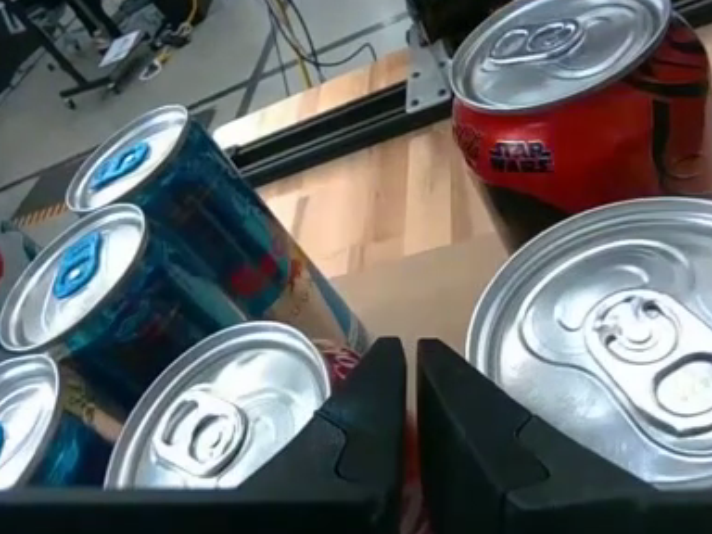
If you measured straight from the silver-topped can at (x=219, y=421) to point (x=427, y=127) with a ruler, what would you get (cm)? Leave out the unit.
55
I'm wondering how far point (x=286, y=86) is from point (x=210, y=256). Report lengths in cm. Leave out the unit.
281
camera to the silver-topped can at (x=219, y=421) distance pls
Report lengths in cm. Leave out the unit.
12
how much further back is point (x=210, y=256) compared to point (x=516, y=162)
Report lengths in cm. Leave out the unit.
6
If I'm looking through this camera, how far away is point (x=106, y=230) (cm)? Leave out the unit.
18
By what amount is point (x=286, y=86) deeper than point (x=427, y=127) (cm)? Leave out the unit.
224
